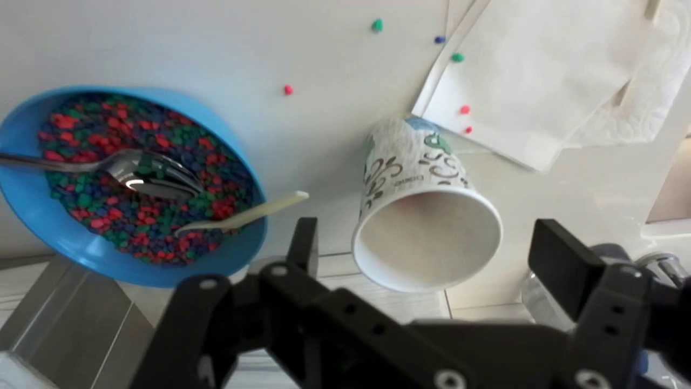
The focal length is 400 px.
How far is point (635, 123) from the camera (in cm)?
31.2
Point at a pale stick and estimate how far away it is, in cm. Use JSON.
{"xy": [275, 208], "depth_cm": 25.8}
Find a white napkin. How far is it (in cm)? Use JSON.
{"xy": [540, 81], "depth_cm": 28.8}
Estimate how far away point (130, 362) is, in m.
0.419
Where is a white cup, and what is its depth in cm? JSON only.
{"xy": [405, 157], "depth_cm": 24.4}
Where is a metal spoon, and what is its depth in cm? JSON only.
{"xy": [146, 186], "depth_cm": 28.9}
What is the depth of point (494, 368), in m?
0.082
